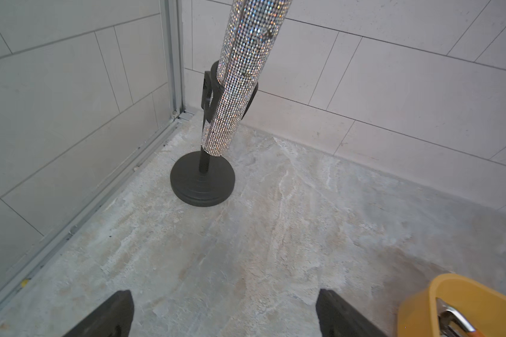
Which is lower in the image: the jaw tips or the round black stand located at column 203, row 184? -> The jaw tips
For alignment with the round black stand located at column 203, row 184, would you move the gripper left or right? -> Left
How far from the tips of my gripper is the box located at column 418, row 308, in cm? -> Roughly 24.7 cm
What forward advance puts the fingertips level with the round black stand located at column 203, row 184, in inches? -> Roughly 8.7 in
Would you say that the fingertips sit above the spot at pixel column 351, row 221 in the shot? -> No
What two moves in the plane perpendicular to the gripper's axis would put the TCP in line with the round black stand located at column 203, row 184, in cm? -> 3.6 cm to the left, 5.7 cm down
